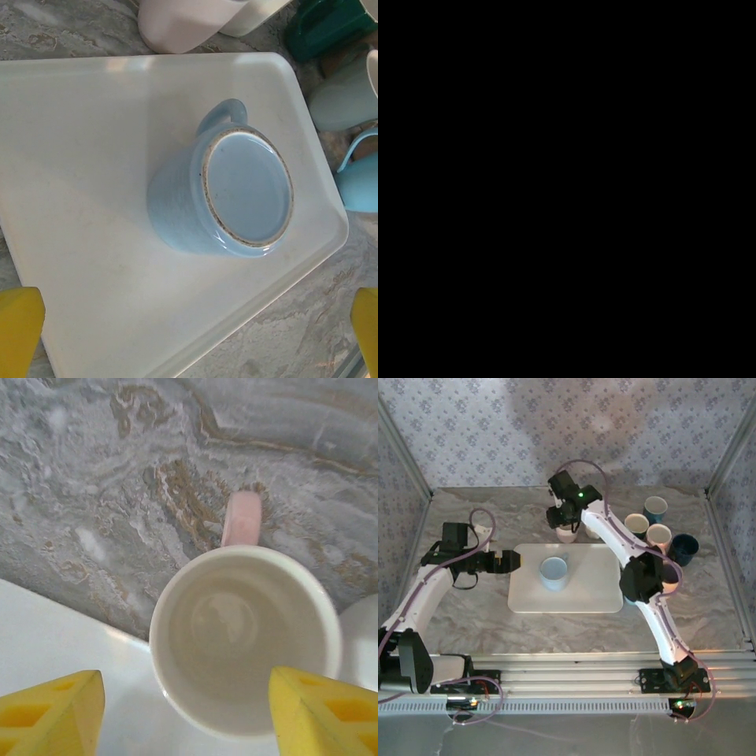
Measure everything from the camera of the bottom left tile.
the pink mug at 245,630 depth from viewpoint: 9.1 in
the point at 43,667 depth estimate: 8.9 in
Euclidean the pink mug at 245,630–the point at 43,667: 6.0 in
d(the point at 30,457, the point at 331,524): 9.8 in
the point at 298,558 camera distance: 9.3 in
